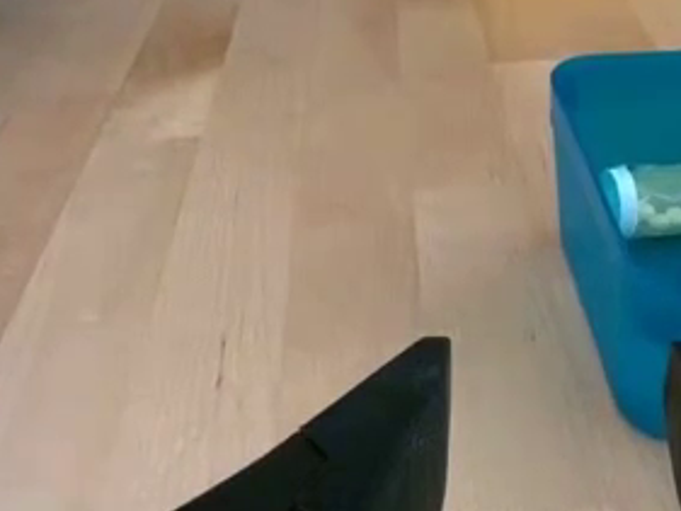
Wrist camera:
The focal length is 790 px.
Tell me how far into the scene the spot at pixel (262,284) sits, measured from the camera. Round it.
Close to 29 centimetres.

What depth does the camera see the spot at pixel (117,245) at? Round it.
Looks like 32 centimetres.

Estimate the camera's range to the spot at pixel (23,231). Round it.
About 33 centimetres from the camera.

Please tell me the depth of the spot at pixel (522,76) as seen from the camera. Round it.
The depth is 40 centimetres.

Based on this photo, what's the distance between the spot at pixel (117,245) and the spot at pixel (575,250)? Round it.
About 17 centimetres, straight-line.

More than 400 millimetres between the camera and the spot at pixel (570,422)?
no

